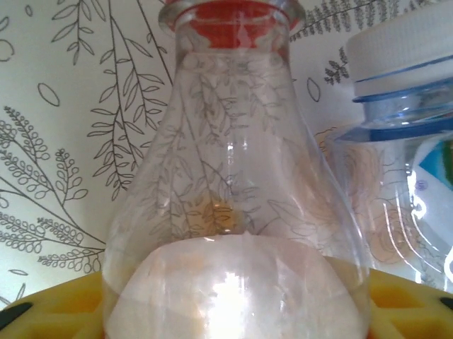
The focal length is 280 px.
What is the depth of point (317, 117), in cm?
10.6
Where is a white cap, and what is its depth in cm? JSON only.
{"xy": [405, 52], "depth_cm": 6.6}
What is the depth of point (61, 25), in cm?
8.2
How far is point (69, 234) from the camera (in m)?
0.091
